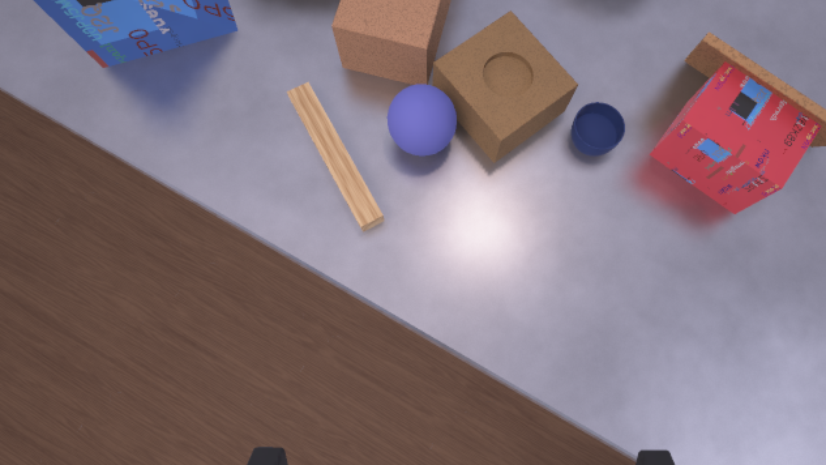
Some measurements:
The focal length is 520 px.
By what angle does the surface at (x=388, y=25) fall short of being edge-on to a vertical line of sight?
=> 90 degrees
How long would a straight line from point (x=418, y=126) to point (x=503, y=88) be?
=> 7.6 centimeters
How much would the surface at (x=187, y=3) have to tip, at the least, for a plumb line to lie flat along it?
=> 44 degrees
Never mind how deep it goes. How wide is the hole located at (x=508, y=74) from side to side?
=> 3.9 centimeters
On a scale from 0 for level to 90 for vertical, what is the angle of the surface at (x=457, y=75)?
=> 1 degree
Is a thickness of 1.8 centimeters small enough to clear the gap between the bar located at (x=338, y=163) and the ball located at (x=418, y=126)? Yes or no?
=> yes
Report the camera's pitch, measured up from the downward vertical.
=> 16 degrees
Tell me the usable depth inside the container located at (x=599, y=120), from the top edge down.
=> 1.4 centimeters
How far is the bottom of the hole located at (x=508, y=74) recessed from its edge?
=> 0.6 centimeters
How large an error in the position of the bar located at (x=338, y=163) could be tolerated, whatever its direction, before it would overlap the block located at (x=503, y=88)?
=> 8.8 centimeters
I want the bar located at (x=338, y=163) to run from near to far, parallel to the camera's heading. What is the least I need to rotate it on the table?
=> 24 degrees
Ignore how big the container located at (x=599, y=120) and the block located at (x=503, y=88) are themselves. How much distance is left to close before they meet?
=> 1.1 centimeters
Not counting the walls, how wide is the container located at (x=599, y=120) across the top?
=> 3.9 centimeters
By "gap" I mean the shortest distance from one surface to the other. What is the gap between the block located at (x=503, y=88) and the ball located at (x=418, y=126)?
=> 0.5 centimeters
